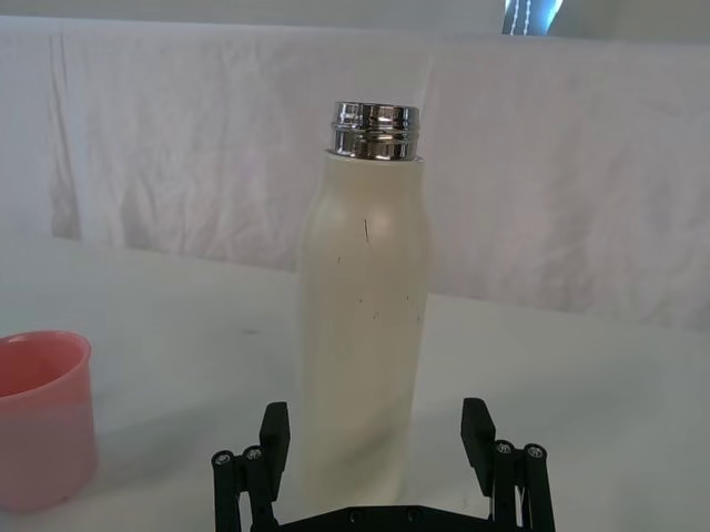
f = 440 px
pixel (566, 101) camera depth (centimeters): 51
more distant of pixel (670, 222) / pixel (18, 450): pixel (670, 222)
the thermos seen at (363, 333) camera range (centimeters): 19
spatial distance pixel (18, 450) to the thermos seen at (363, 333) (centimeters): 19
